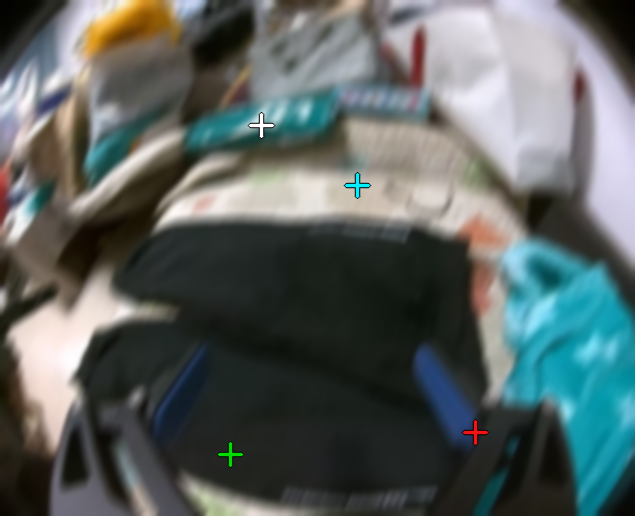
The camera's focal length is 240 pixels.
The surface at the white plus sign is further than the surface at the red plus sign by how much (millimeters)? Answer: 333 mm
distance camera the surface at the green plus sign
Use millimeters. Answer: 167 mm
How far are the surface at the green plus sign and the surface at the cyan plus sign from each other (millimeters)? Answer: 401 mm
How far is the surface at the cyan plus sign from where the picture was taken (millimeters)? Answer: 379 mm
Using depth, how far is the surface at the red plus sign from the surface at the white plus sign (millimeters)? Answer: 486 mm
